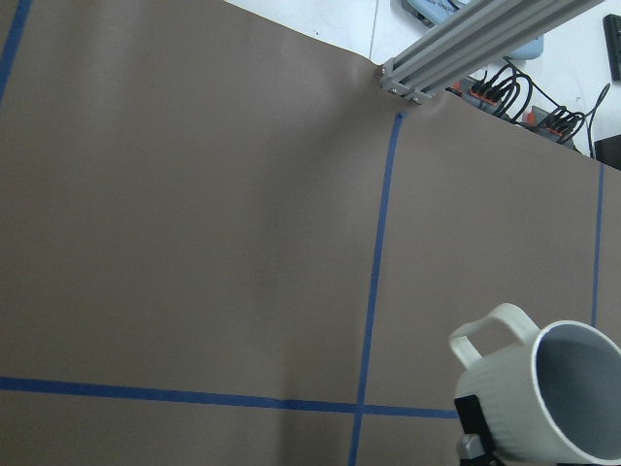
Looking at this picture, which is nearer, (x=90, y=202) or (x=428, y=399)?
(x=90, y=202)

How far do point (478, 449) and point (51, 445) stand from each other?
13.29 inches

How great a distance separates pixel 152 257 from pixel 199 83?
18.1cm

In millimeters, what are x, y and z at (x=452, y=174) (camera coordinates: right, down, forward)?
(184, -80, 587)

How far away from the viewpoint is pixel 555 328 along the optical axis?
31.4 centimetres

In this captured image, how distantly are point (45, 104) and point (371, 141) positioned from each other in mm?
336

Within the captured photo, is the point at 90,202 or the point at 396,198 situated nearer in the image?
the point at 90,202

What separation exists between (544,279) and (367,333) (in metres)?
0.304

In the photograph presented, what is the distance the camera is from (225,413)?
0.434 metres

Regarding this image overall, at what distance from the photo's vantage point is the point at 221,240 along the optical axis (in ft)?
1.473

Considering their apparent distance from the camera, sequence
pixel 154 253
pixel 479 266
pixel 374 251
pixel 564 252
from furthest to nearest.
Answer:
pixel 564 252 → pixel 479 266 → pixel 374 251 → pixel 154 253

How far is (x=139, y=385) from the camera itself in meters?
0.404

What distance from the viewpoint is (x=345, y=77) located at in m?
0.529

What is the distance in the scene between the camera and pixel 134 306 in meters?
0.409

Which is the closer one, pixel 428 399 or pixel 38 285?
pixel 38 285

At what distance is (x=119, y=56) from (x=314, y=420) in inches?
16.10

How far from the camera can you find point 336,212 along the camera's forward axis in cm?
50.8

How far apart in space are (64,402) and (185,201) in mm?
202

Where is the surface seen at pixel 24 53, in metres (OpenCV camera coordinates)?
(-0.249, -0.158, 0.391)

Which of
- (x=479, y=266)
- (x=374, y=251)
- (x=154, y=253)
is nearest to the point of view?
(x=154, y=253)

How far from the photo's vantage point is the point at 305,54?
0.509 m

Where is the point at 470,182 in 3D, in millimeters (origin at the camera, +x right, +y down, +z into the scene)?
(211, -71, 598)

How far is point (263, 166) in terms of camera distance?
476 mm
